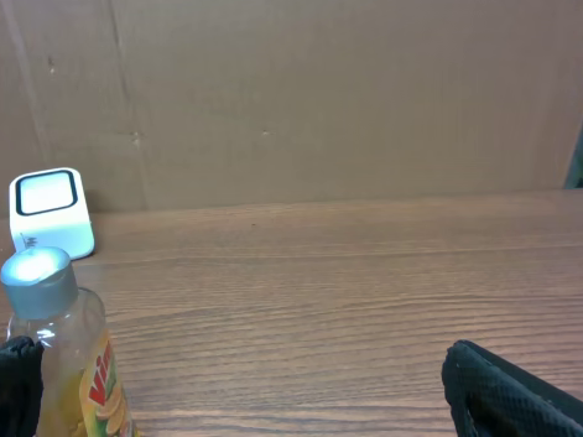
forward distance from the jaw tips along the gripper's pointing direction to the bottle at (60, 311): 8.0 cm
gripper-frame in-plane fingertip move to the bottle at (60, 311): left: 9.2 cm / down: 5.0 cm
